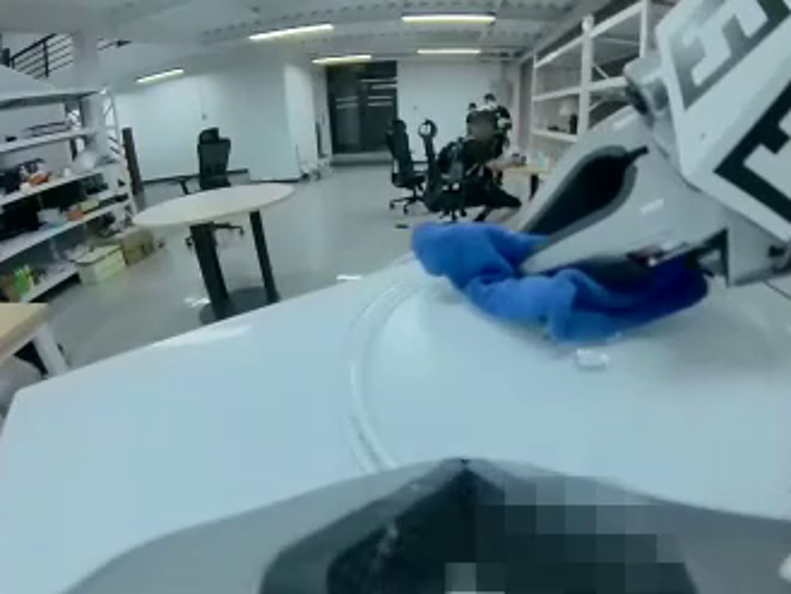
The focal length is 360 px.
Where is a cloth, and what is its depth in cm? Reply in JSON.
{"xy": [542, 294], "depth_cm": 19.0}
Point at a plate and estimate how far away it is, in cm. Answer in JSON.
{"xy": [698, 422], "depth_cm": 14.5}
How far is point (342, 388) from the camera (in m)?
0.165
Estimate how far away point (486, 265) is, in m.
0.217
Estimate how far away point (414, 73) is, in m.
5.238
